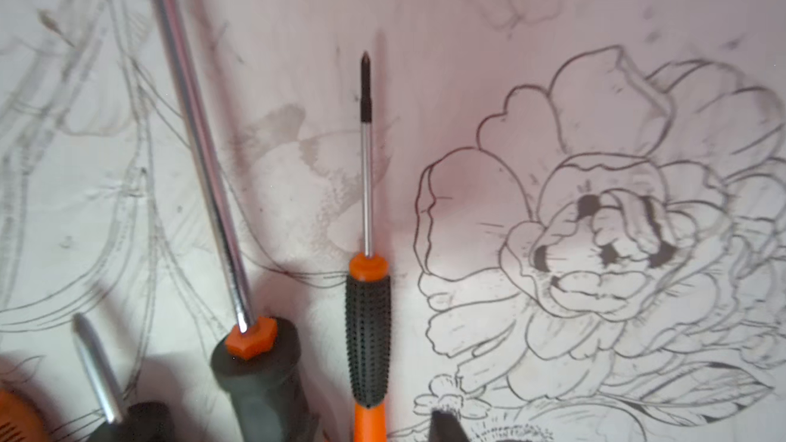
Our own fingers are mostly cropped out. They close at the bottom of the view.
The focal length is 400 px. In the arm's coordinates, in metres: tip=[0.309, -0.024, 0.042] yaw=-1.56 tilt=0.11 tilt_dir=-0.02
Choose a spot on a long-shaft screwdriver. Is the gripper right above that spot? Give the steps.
Long-shaft screwdriver: pixel (367, 281)
Going straight down, the gripper lands at: (377, 365)
Offset right in the image ≈ -0.003 m
Offset up in the image ≈ 0.026 m
Image right, in the arm's axes = (cos(yaw), sin(yaw)) = (cos(-1.56), sin(-1.56)) = (0.011, -1.000)
Image up, in the arm's axes = (-sin(yaw), cos(yaw)) = (1.000, 0.011)
Move = offset right × image right + offset up × image up = -0.003 × (0.011, -1.000) + 0.026 × (1.000, 0.011) = (0.026, 0.003) m
Goal = tip + move = (0.309, -0.024) + (0.026, 0.003) = (0.335, -0.021) m
Distance to move = √(0.026² + 0.003²) = 0.026 m
Lined up (within 0.02 m)? 0.026 ≥ 0.02, so no
